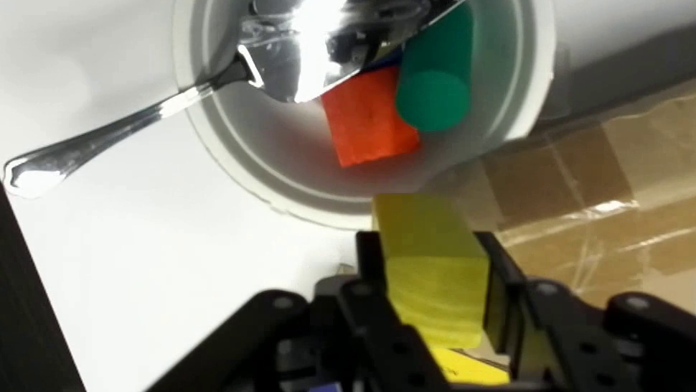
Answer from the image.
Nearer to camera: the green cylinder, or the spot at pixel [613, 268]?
the green cylinder

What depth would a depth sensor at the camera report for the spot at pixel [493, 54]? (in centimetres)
roughly 23.4 cm

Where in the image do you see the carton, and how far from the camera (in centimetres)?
[681, 219], 21.5 cm

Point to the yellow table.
not visible

